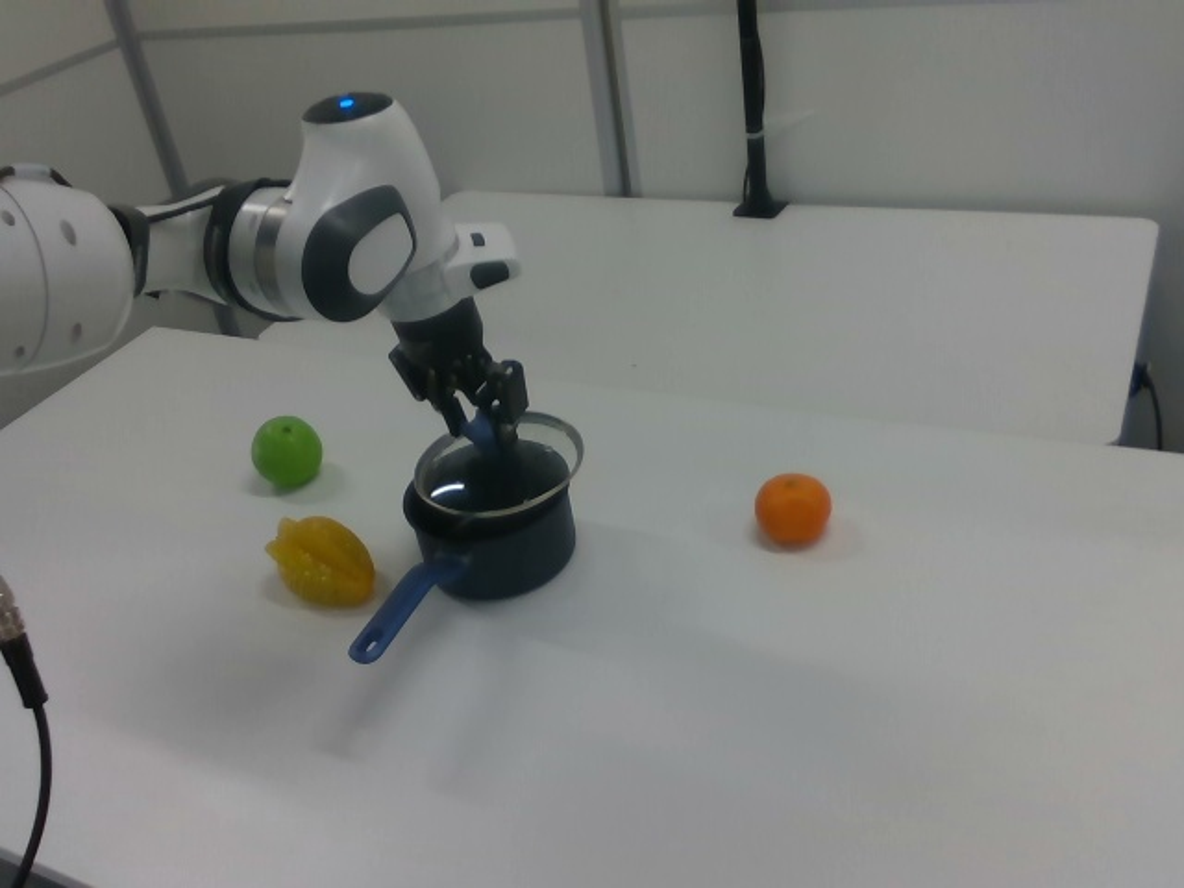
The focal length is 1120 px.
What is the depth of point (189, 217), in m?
0.839
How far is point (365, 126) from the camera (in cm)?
82.6
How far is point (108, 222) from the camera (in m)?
0.646
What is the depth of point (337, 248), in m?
0.803
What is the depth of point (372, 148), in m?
0.832
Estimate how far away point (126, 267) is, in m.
0.651
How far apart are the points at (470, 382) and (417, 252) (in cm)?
15.3
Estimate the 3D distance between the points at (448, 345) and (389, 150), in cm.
18.6
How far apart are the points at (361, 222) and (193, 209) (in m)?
0.136
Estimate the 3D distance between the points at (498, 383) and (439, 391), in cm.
8.6
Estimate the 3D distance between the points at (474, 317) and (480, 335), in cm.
1.9
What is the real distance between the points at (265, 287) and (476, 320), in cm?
20.9
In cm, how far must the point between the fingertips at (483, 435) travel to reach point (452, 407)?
4.0
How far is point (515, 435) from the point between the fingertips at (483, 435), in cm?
4.2
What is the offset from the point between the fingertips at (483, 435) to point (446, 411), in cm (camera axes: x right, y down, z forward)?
-3.4, -2.3, -1.2
